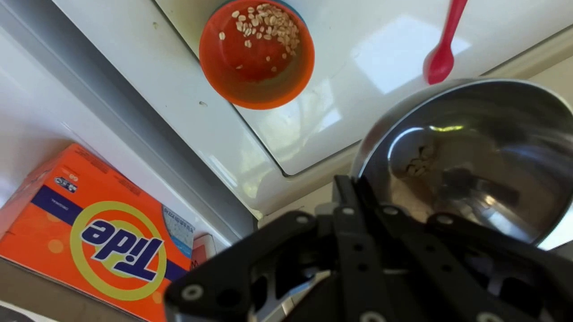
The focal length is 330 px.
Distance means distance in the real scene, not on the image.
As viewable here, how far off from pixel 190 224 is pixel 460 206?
0.437m

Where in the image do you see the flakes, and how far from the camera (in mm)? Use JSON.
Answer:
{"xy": [272, 20], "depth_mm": 357}

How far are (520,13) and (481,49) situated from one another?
5.9 centimetres

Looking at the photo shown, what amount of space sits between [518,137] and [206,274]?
172 millimetres

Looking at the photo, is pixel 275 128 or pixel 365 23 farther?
pixel 275 128

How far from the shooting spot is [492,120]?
17.7 cm

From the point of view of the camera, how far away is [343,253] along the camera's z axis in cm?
9.4

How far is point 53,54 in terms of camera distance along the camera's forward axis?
39.9 cm

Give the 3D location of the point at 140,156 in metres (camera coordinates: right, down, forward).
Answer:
(-0.209, -0.009, 0.463)

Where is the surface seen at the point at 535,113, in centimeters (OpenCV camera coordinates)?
(12.0, -2.4, 16.1)

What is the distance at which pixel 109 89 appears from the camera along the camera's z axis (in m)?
0.464

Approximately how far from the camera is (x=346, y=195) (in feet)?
0.472

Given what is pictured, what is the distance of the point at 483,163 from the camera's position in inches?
7.52

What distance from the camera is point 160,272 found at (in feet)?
1.433

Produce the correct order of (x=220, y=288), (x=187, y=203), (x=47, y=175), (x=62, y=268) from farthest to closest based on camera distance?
(x=187, y=203)
(x=47, y=175)
(x=62, y=268)
(x=220, y=288)

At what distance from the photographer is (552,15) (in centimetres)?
42.8

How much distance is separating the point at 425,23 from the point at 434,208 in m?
0.299

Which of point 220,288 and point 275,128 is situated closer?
point 220,288
